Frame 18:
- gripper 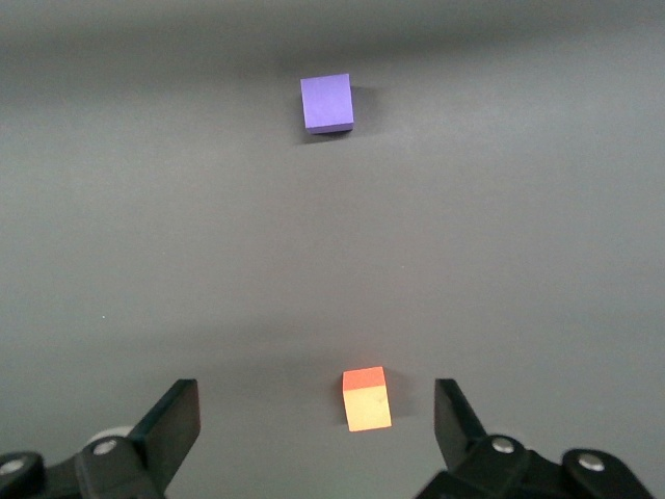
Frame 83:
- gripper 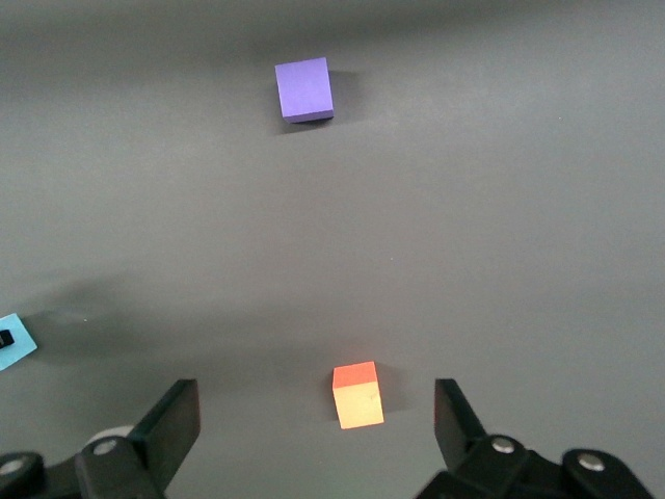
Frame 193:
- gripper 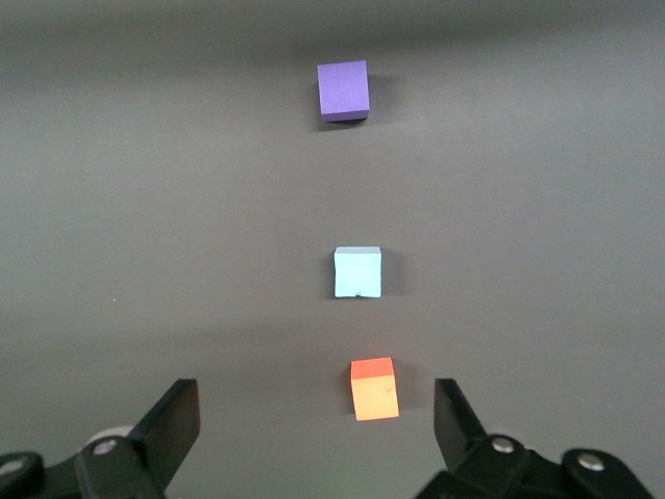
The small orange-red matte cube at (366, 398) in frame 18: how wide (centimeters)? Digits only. 6.2
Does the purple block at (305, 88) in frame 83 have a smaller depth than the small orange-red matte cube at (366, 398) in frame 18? yes
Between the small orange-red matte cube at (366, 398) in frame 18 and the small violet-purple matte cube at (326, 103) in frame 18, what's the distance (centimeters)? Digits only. 39.5
